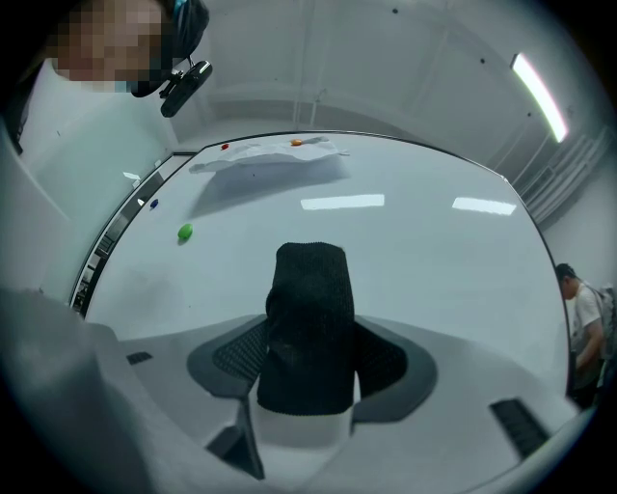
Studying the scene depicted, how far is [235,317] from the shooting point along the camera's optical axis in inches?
5.23

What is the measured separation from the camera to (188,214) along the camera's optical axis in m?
0.236

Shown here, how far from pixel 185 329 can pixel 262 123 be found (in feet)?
7.581

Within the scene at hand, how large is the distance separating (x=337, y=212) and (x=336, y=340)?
0.506 feet

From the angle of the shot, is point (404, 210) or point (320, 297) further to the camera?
point (404, 210)

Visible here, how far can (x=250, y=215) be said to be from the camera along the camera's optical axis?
0.689 feet

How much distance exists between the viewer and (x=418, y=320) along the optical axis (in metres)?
0.110

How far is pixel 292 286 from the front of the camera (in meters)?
0.099

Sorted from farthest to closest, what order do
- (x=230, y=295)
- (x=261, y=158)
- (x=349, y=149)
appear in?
(x=349, y=149) → (x=261, y=158) → (x=230, y=295)

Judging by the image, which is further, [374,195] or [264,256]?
[374,195]

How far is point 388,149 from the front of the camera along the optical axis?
0.301m

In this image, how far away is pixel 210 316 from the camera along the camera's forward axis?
0.436ft

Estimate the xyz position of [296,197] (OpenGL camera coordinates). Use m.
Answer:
(-0.017, 0.074, -0.221)

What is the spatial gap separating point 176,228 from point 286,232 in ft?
0.734

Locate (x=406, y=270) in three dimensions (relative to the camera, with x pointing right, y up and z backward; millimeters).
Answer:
(108, -28, -140)

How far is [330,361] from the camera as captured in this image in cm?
8.1

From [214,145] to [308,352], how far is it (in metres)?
0.748

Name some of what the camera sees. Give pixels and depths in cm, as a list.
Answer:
- whiteboard [442, 260]: 13.7 cm
- eraser [308, 317]: 9.0 cm
